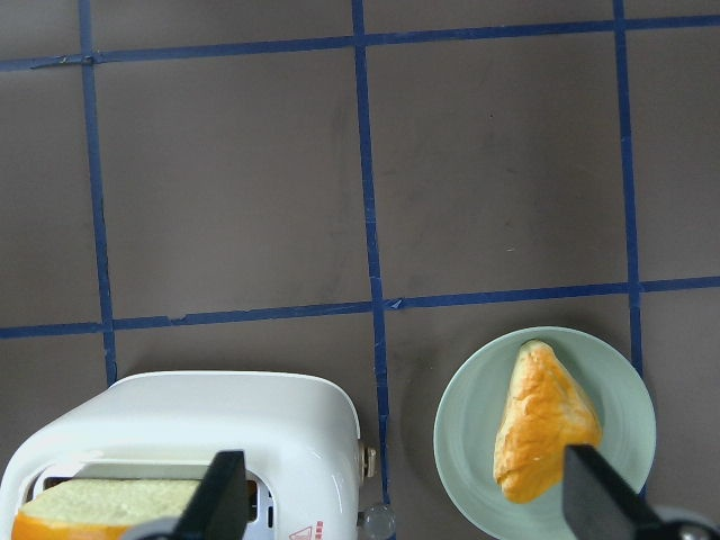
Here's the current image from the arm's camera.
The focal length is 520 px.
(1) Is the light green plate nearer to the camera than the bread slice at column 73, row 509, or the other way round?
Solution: That's the bread slice.
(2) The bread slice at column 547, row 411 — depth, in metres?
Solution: Looks like 0.438 m.
